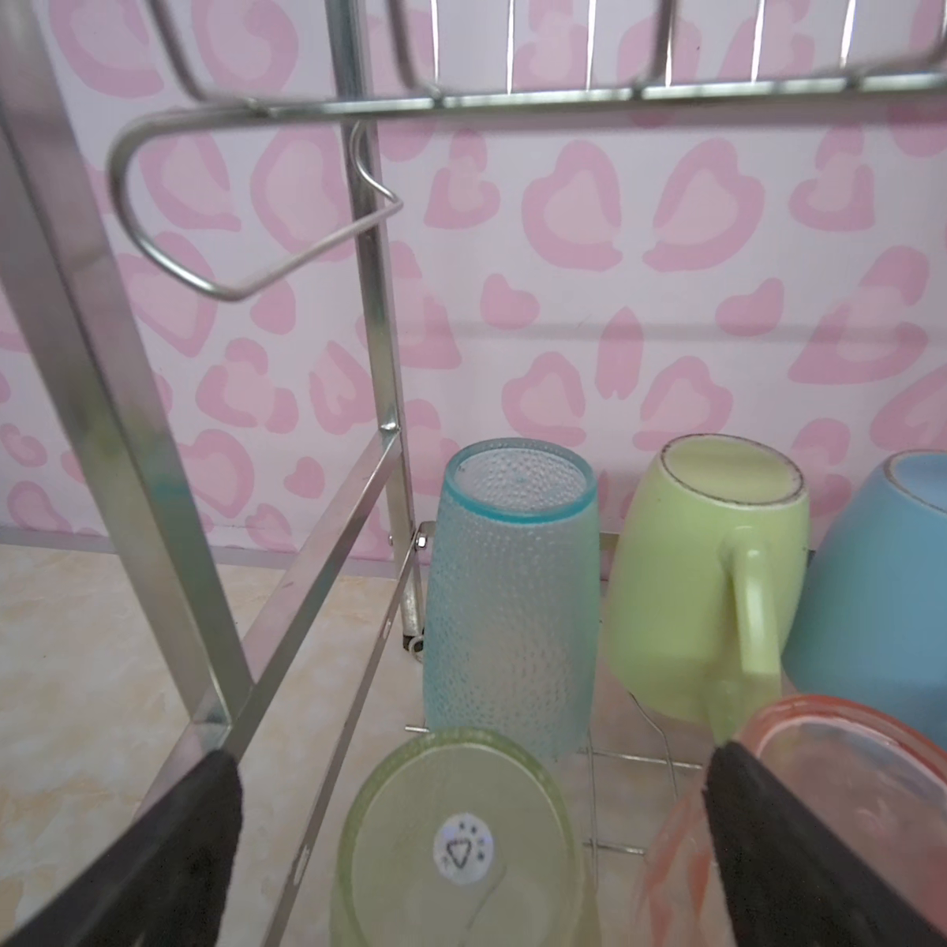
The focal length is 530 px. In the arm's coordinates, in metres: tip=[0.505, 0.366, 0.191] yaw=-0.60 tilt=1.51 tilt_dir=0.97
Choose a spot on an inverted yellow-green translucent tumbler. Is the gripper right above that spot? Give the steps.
Inverted yellow-green translucent tumbler: at (412, 819)
Spot straight below the gripper: (469, 873)
Error right in the image ~ -0.013 m
Error up in the image ~ 0.010 m
Image right, in the arm's axes = (cos(yaw), sin(yaw)) = (cos(-0.60), sin(-0.60)) = (0.825, -0.565)
Image up, in the arm's axes = (-sin(yaw), cos(yaw)) = (0.565, 0.825)
Move = error right * image right + error up * image up = -0.013 * (0.825, -0.565) + 0.010 * (0.565, 0.825) = (-0.005, 0.016) m
New position = tip + move = (0.505, 0.366) + (-0.005, 0.016) = (0.500, 0.382) m
Length of the move = sqrt((-0.005)**2 + 0.016**2) = 0.017 m
Lined up (within 0.02 m)? 0.017 < 0.02, so yes
